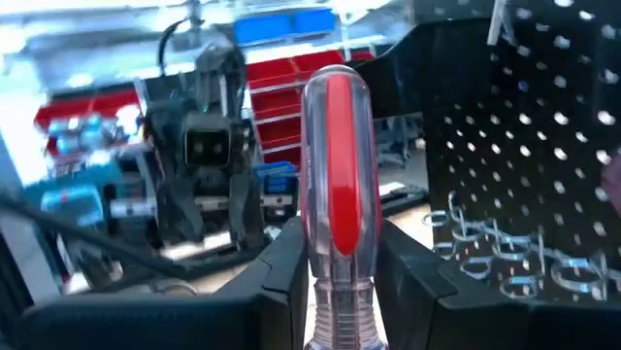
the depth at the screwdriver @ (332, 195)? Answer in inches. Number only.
3.0
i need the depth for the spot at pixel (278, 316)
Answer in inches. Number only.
1.9
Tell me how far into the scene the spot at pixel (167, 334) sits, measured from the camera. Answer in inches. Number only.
1.4
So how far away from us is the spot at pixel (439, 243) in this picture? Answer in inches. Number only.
13.6
